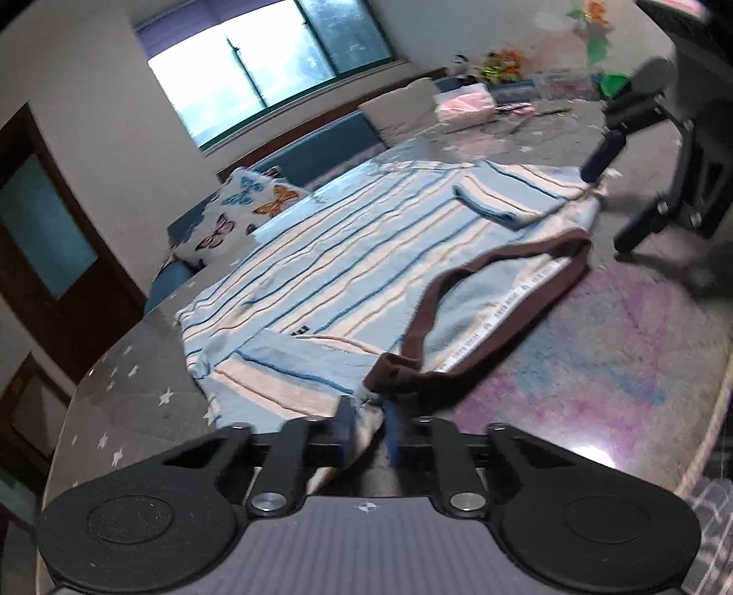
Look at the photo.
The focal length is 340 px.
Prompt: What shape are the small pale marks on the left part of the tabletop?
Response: Stars

Prompt: Can you see whether the point at [442, 230] or the point at [331, 333] is farther from the camera? Answer in a sentence.
Response: The point at [442, 230] is further away.

Prompt: How far is the point at [470, 69] from where the picture was taken? Use meters. Tell me briefly.
Response: Close to 1.982 metres.

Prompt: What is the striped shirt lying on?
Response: The table

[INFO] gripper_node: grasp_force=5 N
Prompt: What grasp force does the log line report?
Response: The log line reports a grasp force of 5 N.

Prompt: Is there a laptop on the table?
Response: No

Prompt: Taking the round table at pixel [619, 357] as the reference, how far behind it is the light blue striped T-shirt at pixel [367, 247] in depth? Use meters. Answer in a sentence.
Response: The light blue striped T-shirt at pixel [367, 247] sits 0.202 metres further back.

Prompt: Less than 0.3 metres from the camera: is that where the brown collar at pixel [495, 311] is? Return a boolean.
Response: True

